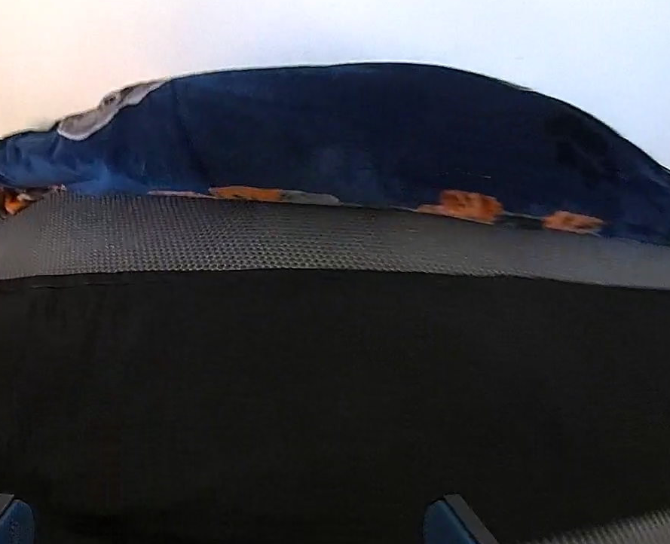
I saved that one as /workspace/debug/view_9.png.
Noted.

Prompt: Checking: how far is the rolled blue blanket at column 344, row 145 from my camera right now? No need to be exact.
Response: Looking through the camera, the rolled blue blanket at column 344, row 145 is about 350 mm away.

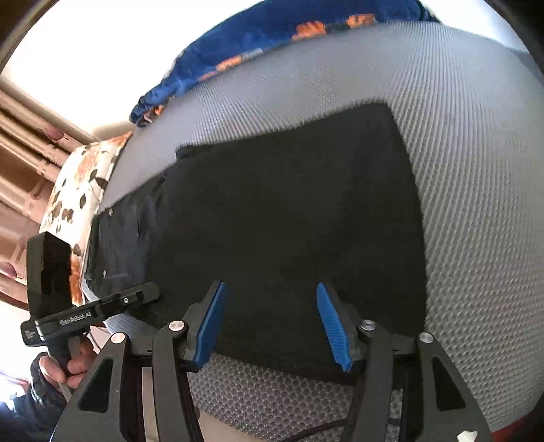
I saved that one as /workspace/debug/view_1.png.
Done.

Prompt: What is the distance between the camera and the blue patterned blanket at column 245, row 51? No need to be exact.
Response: The z-distance from the camera to the blue patterned blanket at column 245, row 51 is 297 mm.

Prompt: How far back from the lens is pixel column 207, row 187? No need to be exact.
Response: Pixel column 207, row 187 appears at a camera distance of 218 mm.

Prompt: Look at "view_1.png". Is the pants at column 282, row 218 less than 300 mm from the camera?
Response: Yes.

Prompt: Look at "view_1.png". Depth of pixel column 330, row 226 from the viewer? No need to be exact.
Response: The distance between the lens and pixel column 330, row 226 is 142 mm.

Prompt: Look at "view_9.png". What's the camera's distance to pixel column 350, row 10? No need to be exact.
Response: The picture puts pixel column 350, row 10 at a depth of 362 mm.

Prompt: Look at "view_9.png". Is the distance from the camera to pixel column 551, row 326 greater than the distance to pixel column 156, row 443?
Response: Yes.

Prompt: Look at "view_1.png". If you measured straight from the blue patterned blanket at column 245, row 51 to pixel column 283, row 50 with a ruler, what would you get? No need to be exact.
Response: From the blue patterned blanket at column 245, row 51 to pixel column 283, row 50 it is 77 mm.

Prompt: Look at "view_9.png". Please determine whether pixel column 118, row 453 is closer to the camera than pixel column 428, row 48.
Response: Yes.

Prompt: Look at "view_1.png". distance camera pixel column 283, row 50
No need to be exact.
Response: The estimated depth of pixel column 283, row 50 from the camera is 281 mm.

